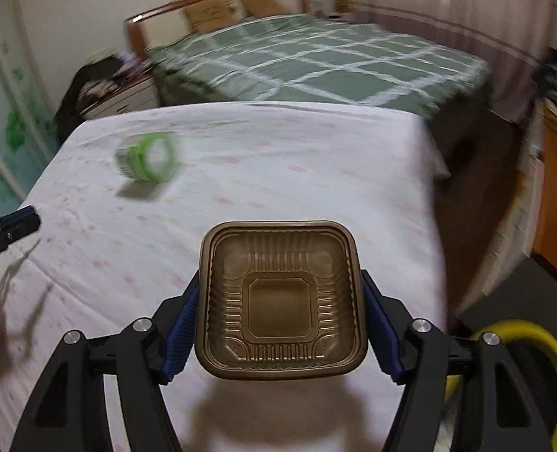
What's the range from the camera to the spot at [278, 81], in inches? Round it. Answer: Depth: 34 inches.
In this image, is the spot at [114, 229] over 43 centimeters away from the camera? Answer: No.
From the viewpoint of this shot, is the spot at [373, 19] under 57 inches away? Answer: No.
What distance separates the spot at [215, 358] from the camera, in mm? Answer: It's 88 millimeters away.
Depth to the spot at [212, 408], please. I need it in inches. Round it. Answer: It's roughly 5 inches from the lens.
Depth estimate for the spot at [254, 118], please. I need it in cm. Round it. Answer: 30 centimeters, roughly.
